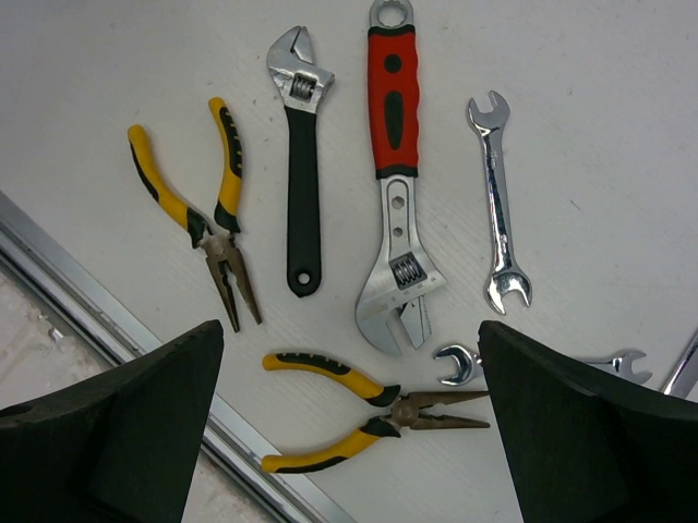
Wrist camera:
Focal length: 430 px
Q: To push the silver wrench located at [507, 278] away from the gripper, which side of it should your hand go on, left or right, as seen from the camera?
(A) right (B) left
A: B
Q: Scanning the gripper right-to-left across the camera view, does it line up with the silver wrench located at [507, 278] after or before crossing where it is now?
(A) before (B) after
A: A
